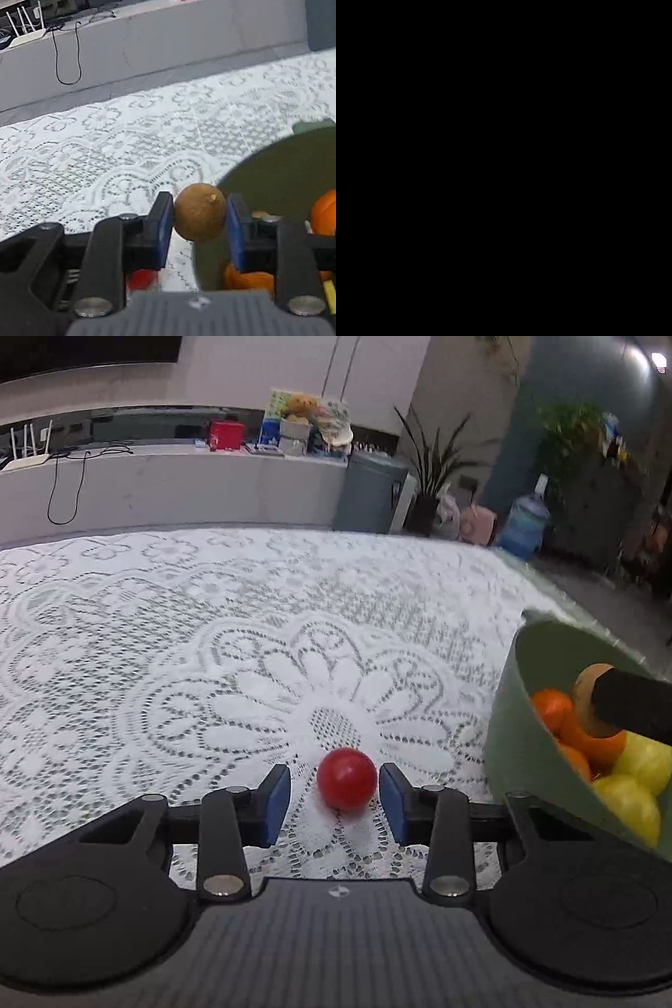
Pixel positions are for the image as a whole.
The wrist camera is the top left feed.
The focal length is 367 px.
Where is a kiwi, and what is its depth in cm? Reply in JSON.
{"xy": [200, 212], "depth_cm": 13.6}
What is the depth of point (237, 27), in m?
1.727
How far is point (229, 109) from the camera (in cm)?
48.2
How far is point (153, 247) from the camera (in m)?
0.092
